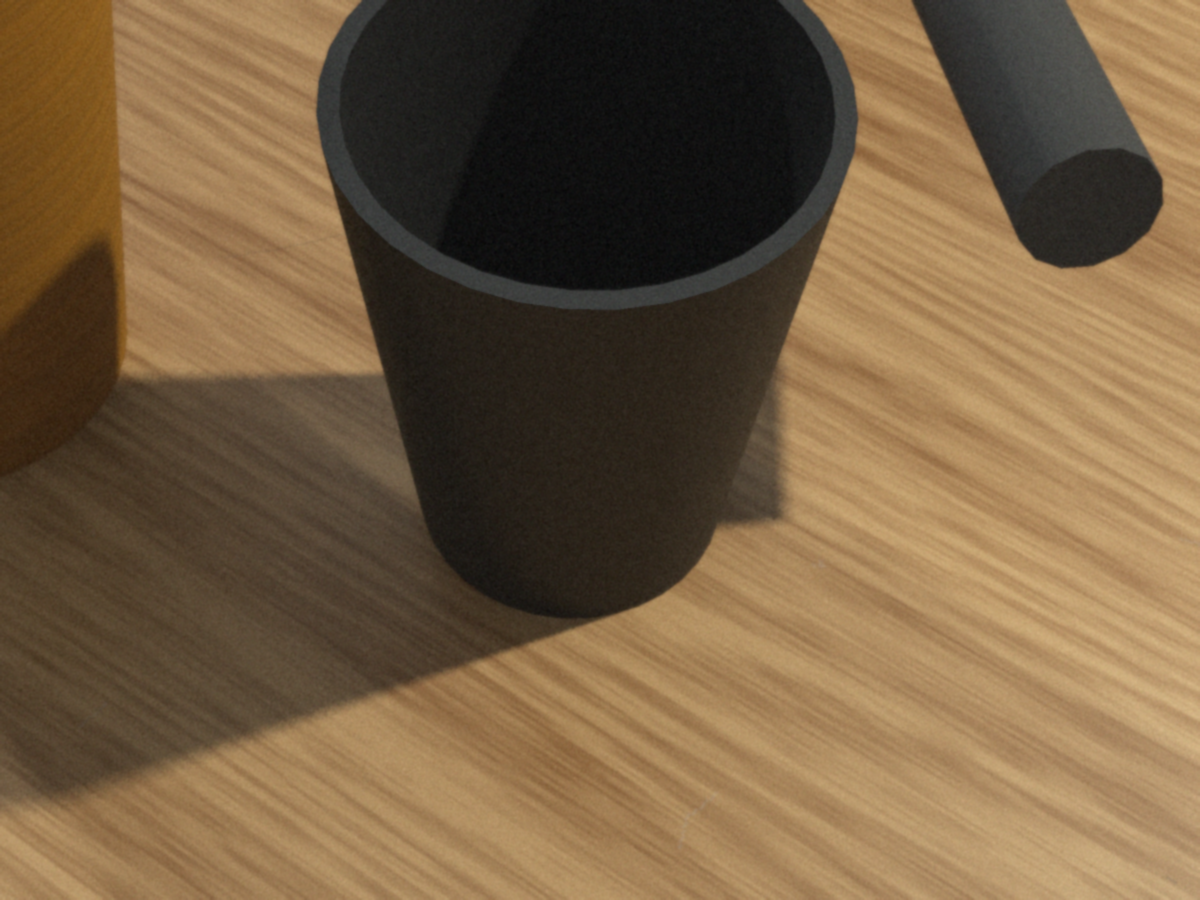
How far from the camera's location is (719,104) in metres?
0.317

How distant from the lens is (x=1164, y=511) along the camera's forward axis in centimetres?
36.1

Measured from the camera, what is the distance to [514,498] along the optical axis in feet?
1.021

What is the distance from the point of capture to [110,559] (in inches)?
13.70

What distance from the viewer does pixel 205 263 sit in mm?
385

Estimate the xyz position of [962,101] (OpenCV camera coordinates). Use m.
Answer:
(0.056, -0.054, 0.333)

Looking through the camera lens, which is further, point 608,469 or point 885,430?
point 885,430

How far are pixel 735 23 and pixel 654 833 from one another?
120mm

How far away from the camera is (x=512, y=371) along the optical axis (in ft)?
0.917

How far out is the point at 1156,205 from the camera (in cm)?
31.3

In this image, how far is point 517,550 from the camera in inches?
12.84

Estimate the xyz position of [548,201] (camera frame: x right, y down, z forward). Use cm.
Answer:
(-0.8, -3.9, 34.0)

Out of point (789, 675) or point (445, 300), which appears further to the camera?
point (789, 675)

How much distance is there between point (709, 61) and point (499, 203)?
0.142ft

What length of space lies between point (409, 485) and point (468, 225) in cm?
4.8

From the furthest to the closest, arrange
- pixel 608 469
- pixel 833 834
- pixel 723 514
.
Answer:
pixel 723 514 > pixel 833 834 > pixel 608 469

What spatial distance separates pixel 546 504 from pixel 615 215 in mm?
56
